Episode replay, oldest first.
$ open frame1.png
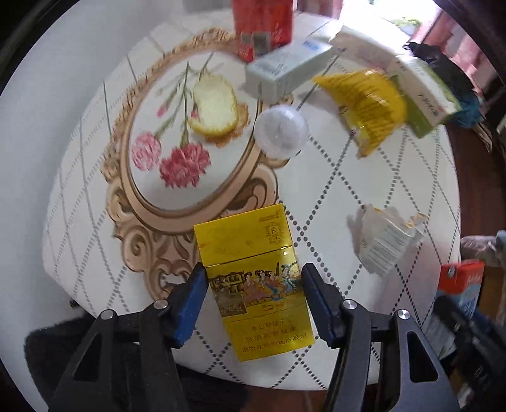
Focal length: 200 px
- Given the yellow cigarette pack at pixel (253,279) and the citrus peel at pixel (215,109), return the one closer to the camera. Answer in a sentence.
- Out of the yellow cigarette pack at pixel (253,279) and the citrus peel at pixel (215,109), closest to the camera is the yellow cigarette pack.
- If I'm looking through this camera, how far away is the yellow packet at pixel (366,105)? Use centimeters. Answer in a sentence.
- Along the camera's viewing axis, the yellow packet at pixel (366,105) is 13.5 cm out.
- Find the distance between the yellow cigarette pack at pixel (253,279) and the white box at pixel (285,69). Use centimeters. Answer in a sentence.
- The segment joining the yellow cigarette pack at pixel (253,279) and the white box at pixel (285,69) has a length of 18.8 cm.
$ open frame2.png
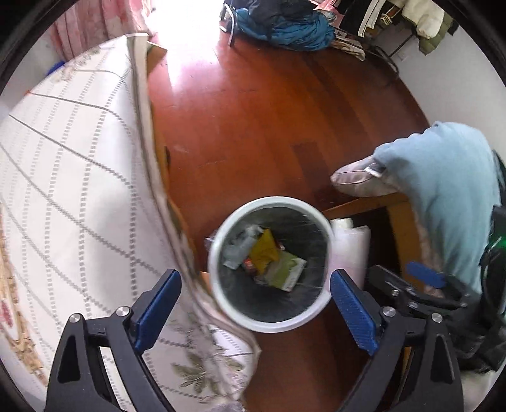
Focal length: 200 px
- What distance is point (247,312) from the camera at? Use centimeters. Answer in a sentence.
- The camera is separated from point (247,312) by 32.3 cm.
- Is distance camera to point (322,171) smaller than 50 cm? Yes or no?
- no
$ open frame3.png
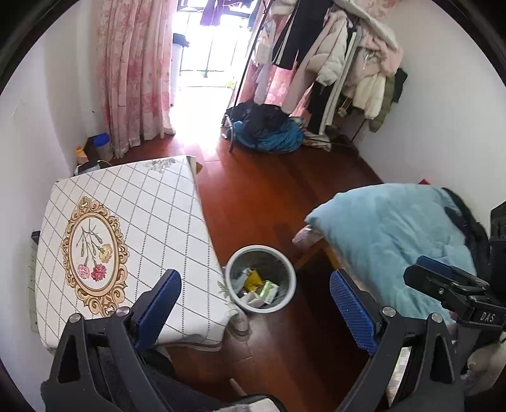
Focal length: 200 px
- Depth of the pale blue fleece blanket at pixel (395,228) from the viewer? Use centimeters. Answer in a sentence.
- The pale blue fleece blanket at pixel (395,228) has a depth from the camera of 53.4 cm.
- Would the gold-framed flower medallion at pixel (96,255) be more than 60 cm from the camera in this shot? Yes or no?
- no
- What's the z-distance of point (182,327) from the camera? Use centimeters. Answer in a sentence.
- From the lens, point (182,327) is about 34.4 cm away.
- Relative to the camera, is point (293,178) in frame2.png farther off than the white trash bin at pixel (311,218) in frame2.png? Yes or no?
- yes
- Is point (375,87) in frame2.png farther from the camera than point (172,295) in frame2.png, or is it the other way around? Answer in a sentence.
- Out of point (375,87) in frame2.png and point (172,295) in frame2.png, the one further from the camera is point (375,87) in frame2.png.
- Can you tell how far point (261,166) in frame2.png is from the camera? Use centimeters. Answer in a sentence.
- Point (261,166) in frame2.png lies at roughly 64.4 cm from the camera.
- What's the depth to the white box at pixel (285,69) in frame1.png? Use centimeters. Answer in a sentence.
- The distance from the camera to the white box at pixel (285,69) in frame1.png comes out to 15.1 cm.
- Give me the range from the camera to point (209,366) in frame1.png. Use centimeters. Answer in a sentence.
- The camera sees point (209,366) in frame1.png at a depth of 13.3 cm.
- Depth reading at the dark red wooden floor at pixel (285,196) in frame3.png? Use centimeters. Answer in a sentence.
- The distance from the camera to the dark red wooden floor at pixel (285,196) in frame3.png comes out to 128.0 cm.
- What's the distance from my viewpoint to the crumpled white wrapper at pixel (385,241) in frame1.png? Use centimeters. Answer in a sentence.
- The camera sees the crumpled white wrapper at pixel (385,241) in frame1.png at a depth of 13.3 cm.
